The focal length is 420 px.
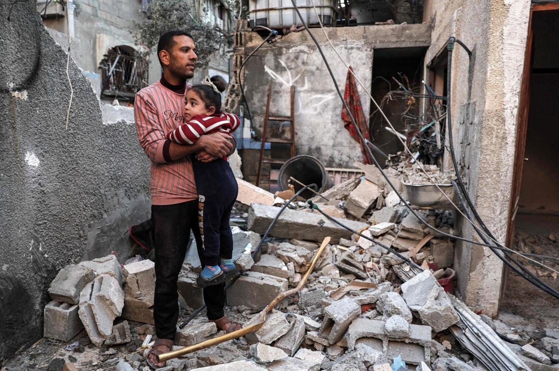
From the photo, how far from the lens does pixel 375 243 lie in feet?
15.5

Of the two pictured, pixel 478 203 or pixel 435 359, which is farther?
pixel 478 203

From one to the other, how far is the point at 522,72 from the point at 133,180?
3783mm

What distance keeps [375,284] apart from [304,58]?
6.22 m

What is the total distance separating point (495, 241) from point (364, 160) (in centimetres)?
592

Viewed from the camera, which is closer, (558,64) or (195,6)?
(558,64)

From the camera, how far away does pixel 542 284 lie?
2.91 m

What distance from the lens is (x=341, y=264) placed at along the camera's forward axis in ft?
13.8

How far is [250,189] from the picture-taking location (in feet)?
21.4

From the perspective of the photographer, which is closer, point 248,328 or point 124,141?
point 248,328

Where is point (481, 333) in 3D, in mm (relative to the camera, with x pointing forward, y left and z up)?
(3094, -1503, -1104)

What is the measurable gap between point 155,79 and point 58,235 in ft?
38.8

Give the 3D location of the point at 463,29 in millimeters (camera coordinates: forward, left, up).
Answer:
(4559, -2018, 1709)

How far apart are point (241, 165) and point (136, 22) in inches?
269

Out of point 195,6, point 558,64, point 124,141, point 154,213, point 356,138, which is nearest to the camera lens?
point 154,213

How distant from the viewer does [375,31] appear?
8.43 metres

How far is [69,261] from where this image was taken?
3453 mm

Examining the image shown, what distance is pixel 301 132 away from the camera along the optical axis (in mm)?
9117

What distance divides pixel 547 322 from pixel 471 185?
1.39m

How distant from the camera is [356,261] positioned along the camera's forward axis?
170 inches

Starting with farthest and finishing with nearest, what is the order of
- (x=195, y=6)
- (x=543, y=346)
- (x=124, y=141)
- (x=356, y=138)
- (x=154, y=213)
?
1. (x=195, y=6)
2. (x=356, y=138)
3. (x=124, y=141)
4. (x=543, y=346)
5. (x=154, y=213)

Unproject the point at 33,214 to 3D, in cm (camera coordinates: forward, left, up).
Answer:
(303, 179, -21)

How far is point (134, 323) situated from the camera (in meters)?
3.38
